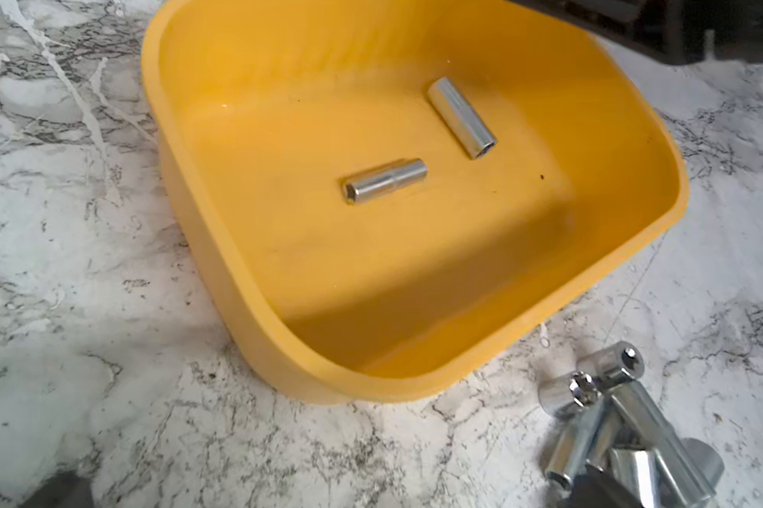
Q1. Give me the side offset to the long socket at (691, 489), measured from the fingertips.
A1. 0.152 meters right to line up with the long socket at (691, 489).

Q2. How deep is the long socket at (691, 489) relative to the fingertips, in the gripper's pointing direction?
A2. Close to 0.077 meters.

